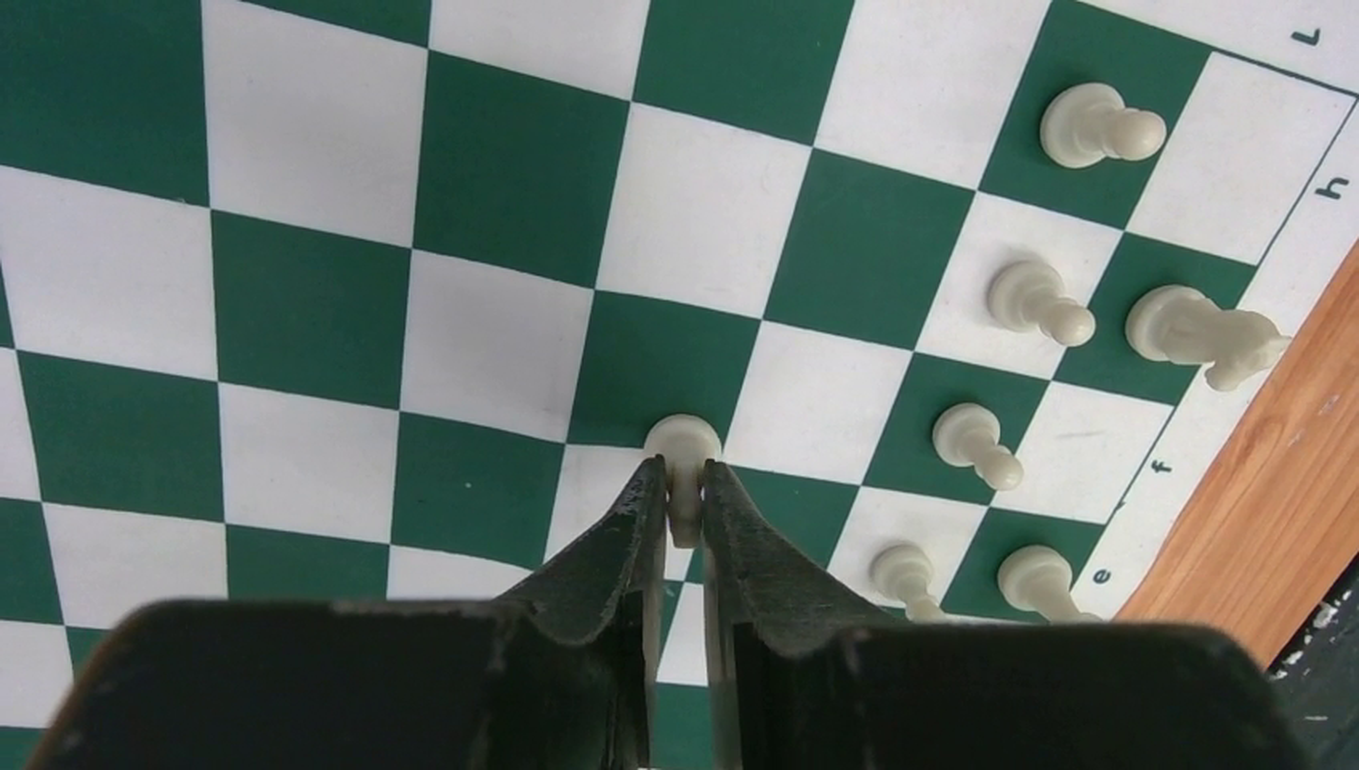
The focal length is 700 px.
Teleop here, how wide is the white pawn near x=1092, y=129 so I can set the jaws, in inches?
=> 0.8
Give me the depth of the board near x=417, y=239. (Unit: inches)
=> 5.4
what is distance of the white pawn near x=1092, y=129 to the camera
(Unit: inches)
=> 5.2
